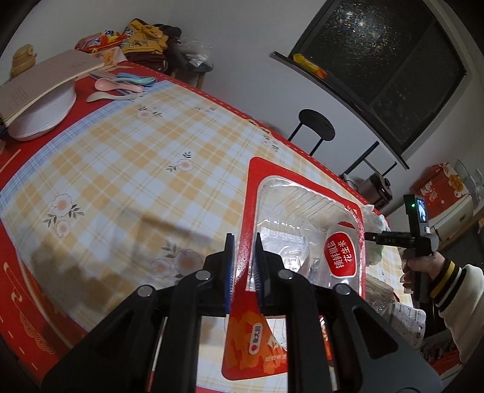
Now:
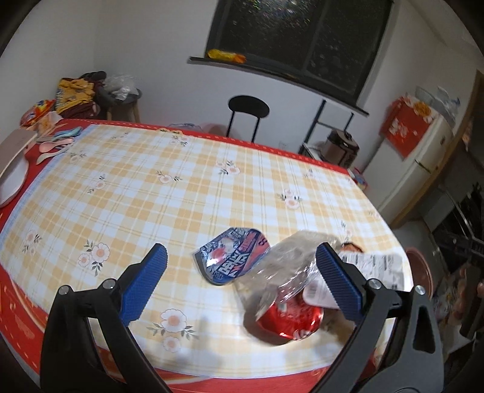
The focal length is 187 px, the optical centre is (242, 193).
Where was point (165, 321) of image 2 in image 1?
hidden
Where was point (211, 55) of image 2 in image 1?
[295, 58]
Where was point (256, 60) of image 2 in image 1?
[333, 80]
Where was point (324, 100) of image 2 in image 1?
[377, 141]
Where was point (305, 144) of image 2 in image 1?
[346, 175]
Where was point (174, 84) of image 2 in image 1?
[248, 71]
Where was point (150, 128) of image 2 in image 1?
[238, 114]
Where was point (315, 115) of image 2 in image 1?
[365, 152]
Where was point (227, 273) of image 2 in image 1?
hidden
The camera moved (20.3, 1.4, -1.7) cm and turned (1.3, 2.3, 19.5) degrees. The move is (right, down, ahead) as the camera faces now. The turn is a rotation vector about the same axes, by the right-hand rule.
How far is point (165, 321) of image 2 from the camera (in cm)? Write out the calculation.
Same point in image 1: hidden, so can't triangulate
Estimated depth ≈ 20.8 cm
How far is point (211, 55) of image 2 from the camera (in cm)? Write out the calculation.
Same point in image 1: (295, 58)
Lens distortion: too large to triangulate
Estimated depth ≈ 96.1 cm
